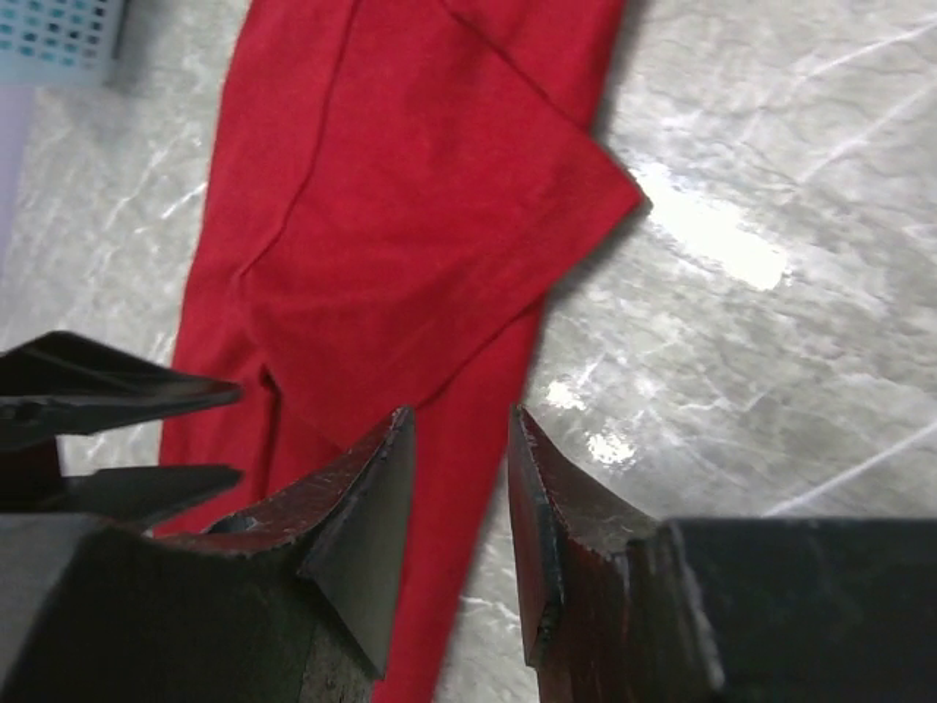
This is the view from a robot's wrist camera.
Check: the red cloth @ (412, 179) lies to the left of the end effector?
Yes
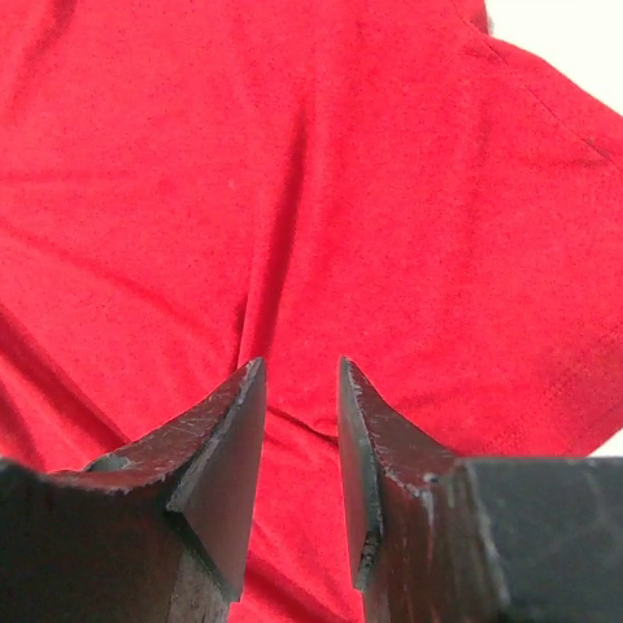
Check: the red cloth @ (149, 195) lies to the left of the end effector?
Yes
